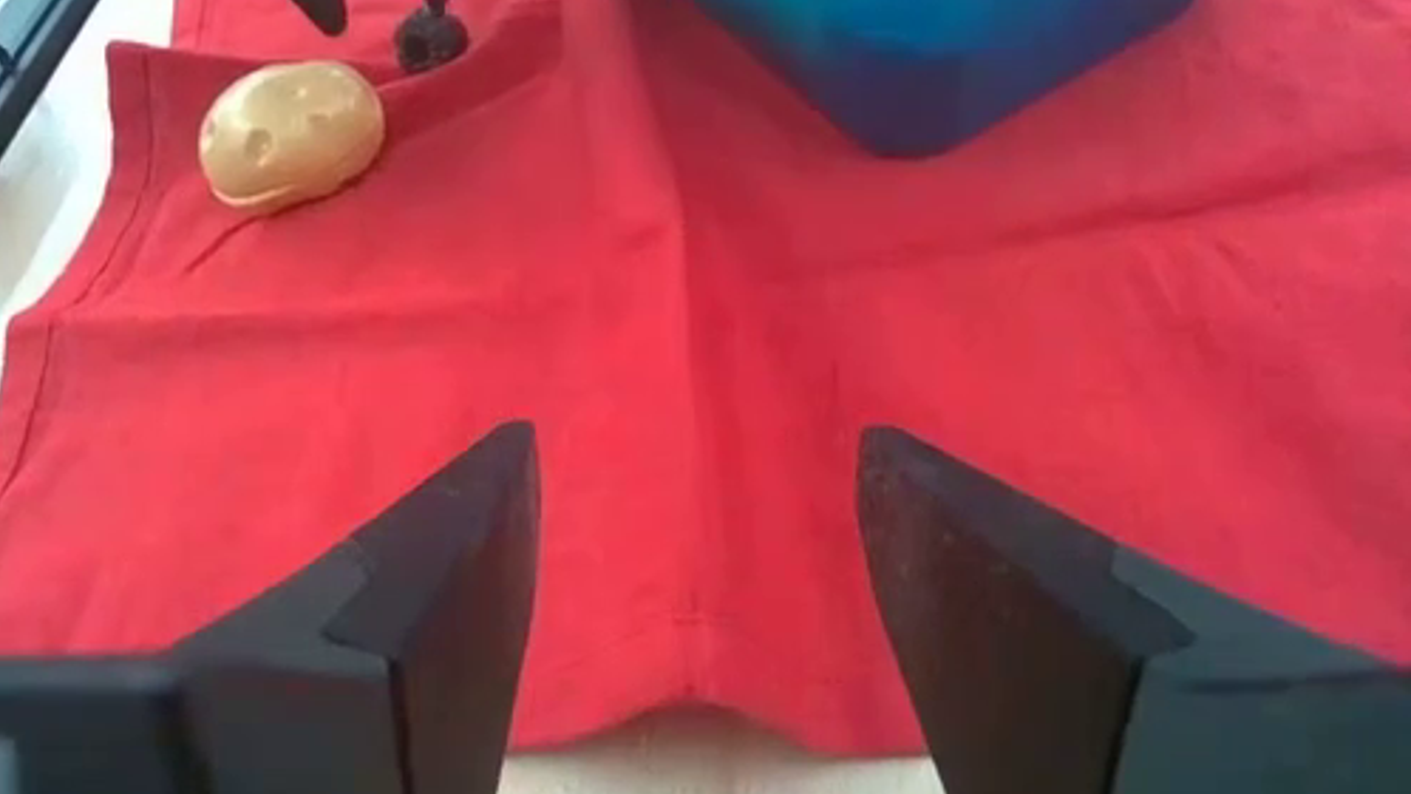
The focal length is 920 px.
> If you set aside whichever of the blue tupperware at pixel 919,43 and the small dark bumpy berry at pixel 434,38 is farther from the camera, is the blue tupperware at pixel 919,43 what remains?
Yes.
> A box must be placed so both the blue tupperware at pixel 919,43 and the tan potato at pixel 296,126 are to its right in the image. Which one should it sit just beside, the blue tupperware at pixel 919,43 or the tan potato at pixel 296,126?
The tan potato.
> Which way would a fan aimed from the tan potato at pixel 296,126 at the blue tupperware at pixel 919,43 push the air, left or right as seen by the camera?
Right.
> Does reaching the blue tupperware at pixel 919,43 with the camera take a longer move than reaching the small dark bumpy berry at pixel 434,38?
No.
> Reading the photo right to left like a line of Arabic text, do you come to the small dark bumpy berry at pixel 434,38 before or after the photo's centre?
After.
